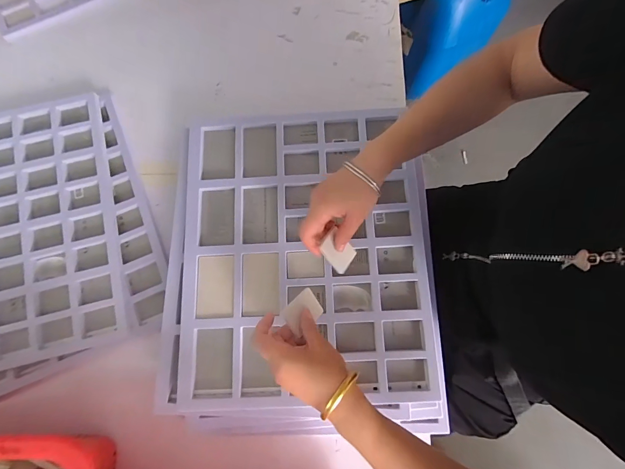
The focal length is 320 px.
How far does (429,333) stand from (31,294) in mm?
596

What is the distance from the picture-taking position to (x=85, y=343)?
1.545ft

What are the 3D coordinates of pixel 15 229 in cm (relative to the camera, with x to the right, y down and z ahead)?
(-47.2, -0.8, 50.3)

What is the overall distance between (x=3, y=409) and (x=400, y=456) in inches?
22.53

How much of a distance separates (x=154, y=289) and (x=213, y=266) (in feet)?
0.388

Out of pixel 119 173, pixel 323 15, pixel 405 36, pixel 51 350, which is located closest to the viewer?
pixel 51 350

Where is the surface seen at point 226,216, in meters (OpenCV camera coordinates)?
(-0.133, -0.028, 0.489)

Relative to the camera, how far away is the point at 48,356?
471mm

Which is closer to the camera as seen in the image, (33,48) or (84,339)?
(84,339)

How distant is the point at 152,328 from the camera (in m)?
0.500

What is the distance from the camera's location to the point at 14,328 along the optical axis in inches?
18.79

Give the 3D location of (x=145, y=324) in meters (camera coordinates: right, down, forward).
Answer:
(-0.263, 0.141, 0.498)

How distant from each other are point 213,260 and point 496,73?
16.78 inches

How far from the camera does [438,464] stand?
316mm

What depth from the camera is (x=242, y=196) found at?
48.9cm

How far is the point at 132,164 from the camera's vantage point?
0.552 metres

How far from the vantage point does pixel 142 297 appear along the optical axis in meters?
0.505

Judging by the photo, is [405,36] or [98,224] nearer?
[98,224]

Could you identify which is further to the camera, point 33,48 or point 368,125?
point 33,48

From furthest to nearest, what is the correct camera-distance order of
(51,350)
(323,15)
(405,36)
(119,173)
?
1. (405,36)
2. (323,15)
3. (119,173)
4. (51,350)

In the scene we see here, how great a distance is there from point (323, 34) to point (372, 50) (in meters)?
0.097

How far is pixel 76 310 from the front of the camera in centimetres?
48.5

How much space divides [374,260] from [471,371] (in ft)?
0.710
